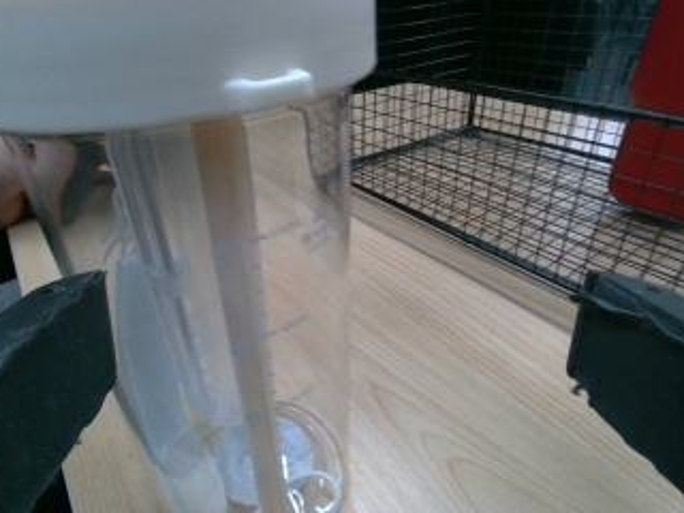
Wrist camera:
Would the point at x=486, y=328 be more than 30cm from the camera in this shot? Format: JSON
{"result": false}

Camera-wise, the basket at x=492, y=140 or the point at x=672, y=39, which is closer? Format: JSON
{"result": "point at x=672, y=39"}

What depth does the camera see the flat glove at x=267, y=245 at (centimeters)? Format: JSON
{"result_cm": null}

